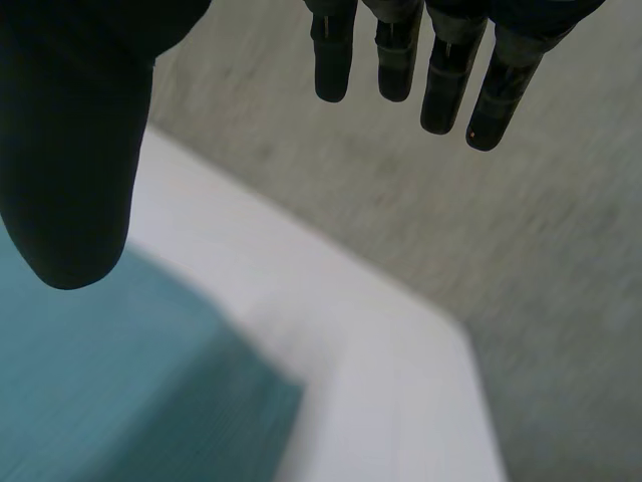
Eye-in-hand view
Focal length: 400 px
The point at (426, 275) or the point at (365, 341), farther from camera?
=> The point at (426, 275) lies farther out.
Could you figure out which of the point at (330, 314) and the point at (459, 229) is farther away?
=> That's the point at (459, 229).
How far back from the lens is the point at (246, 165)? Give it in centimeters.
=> Maybe 67.0 cm.
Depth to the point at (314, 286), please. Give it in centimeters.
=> Somewhere near 55.4 cm.
